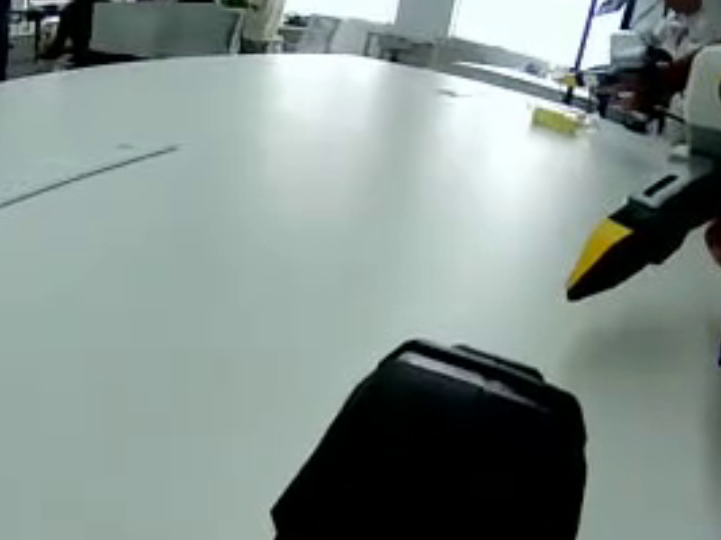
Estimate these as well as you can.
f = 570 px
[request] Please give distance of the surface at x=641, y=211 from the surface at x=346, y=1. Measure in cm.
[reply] 635.7 cm
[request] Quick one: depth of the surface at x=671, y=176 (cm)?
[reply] 27.9 cm
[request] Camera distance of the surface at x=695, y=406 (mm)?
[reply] 248 mm
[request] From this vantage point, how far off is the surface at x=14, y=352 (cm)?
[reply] 20.7 cm
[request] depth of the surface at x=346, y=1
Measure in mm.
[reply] 5868 mm
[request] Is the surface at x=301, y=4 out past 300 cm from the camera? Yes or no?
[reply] yes
